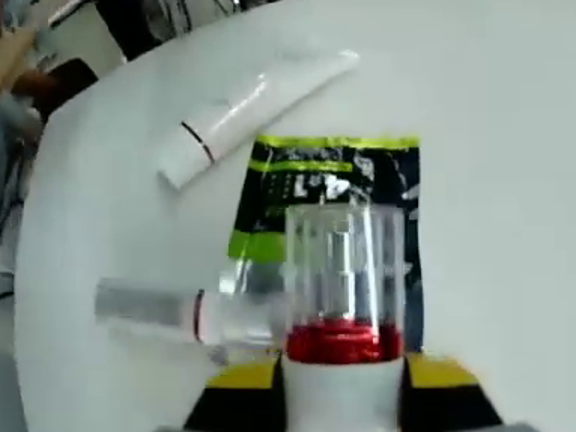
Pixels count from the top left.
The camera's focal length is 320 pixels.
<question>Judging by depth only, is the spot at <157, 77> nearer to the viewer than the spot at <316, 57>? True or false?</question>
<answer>False.</answer>
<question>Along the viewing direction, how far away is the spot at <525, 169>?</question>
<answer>7.1 inches.</answer>
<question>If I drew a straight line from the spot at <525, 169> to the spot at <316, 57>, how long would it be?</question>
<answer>7.9 inches.</answer>
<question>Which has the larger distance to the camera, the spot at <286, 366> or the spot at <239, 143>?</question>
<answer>The spot at <239, 143>.</answer>
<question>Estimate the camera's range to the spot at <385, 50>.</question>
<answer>10.4 inches.</answer>
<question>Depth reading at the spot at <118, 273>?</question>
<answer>8.2 inches.</answer>
